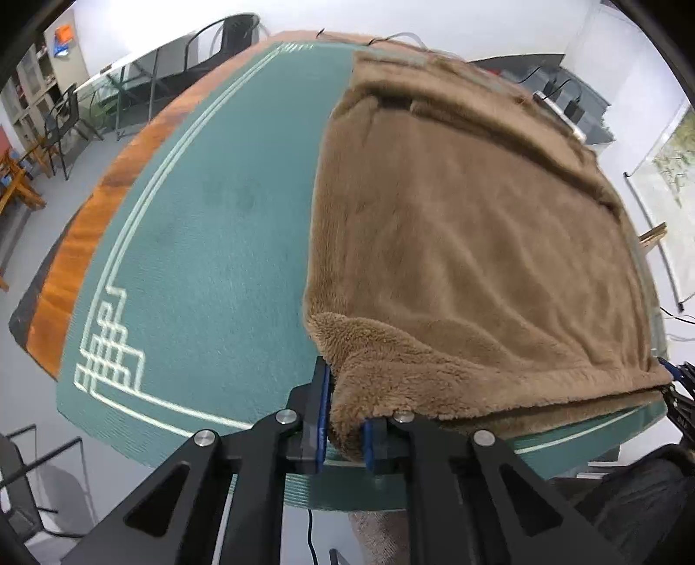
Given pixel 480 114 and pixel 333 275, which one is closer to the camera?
pixel 333 275

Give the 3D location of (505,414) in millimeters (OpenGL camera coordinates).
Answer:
(91, -67, -119)

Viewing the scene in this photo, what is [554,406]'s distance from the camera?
12.5 centimetres

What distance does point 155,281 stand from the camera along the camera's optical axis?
0.151m

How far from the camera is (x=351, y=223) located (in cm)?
17.0

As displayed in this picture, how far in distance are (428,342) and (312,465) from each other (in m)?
0.095

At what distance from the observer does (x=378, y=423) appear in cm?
7.8

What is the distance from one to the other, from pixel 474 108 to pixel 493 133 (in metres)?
0.040

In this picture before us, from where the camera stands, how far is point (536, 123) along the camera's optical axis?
30.8 centimetres

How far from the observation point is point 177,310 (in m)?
0.145

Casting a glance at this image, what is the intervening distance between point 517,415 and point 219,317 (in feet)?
0.611

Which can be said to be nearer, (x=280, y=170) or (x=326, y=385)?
(x=326, y=385)

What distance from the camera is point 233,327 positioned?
146 millimetres

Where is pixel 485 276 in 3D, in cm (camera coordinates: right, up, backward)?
(10.0, 1.3, -16.8)

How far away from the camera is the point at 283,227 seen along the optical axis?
17.8 centimetres

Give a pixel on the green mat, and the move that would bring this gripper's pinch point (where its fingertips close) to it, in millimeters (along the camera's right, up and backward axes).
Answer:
(208, 260), offset (-89, 58, -31)

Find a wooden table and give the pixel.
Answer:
(82, 244)

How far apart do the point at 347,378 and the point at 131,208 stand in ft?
0.759
